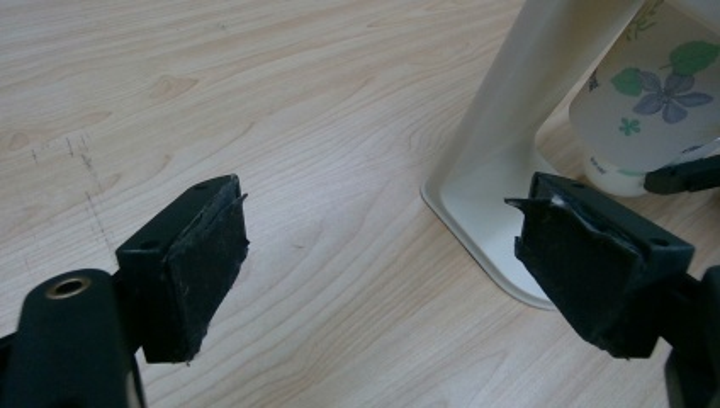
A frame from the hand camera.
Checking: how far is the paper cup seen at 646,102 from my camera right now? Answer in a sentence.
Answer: The paper cup seen at 646,102 sits about 5.7 inches away.
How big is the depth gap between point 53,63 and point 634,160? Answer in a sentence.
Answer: Point 53,63 is farther by 4.7 inches.
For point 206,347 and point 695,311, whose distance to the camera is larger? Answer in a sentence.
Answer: Point 206,347 is farther.
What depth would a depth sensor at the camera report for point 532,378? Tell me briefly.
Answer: Somewhere near 8.3 inches.
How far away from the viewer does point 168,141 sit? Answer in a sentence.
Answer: It's roughly 10.2 inches from the lens.
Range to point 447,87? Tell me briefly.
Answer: Roughly 13.0 inches.
